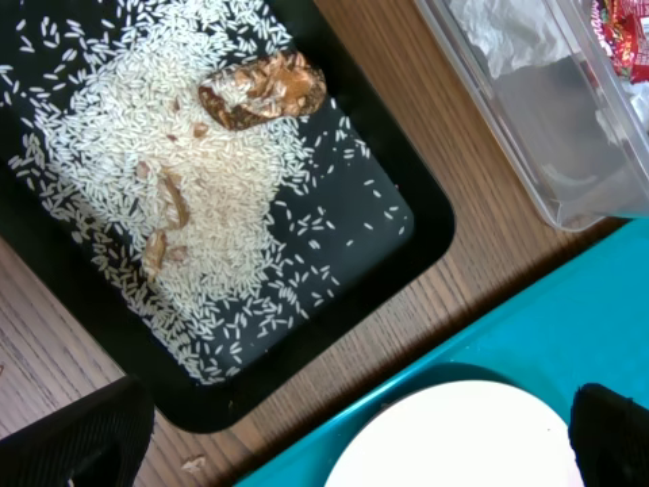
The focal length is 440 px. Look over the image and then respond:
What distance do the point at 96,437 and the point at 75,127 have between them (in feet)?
0.704

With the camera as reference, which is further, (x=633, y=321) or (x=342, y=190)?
(x=633, y=321)

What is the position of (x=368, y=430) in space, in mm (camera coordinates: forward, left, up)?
(265, -27, -114)

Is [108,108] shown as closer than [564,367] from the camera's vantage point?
Yes

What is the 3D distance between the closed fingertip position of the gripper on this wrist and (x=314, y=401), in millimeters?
193

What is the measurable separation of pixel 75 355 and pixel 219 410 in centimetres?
9.0

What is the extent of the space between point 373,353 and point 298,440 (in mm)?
71

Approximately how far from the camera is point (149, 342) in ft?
0.833

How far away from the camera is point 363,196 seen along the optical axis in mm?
269

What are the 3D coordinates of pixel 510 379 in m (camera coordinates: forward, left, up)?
(0.290, -0.128, -0.093)

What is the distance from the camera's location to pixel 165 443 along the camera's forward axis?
0.267 meters

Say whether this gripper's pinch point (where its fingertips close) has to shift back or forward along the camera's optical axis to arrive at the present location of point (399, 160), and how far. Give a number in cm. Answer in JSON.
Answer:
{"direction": "forward", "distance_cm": 15.6}

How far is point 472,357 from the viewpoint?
11.24 inches

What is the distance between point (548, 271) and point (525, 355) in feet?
0.197

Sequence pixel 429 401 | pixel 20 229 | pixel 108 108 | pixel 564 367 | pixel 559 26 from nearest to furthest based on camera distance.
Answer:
pixel 559 26 < pixel 20 229 < pixel 108 108 < pixel 429 401 < pixel 564 367

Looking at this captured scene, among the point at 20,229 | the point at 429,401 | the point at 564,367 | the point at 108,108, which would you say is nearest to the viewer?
the point at 20,229

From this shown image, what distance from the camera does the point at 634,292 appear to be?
0.980ft

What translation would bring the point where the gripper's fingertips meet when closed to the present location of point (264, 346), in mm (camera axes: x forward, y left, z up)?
(172, 43, -28)

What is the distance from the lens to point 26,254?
0.707 ft

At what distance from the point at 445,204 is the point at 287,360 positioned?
0.127m

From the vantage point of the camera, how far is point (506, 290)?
0.288m

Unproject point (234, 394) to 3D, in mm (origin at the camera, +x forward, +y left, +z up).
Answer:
(257, 51, -87)

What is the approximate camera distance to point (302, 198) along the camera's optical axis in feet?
0.869

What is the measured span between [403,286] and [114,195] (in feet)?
0.549

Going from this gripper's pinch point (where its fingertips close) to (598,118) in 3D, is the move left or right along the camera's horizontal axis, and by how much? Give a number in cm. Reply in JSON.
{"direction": "right", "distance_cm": 12.4}

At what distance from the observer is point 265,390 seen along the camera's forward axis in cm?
24.6

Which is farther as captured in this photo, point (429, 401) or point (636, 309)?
point (636, 309)
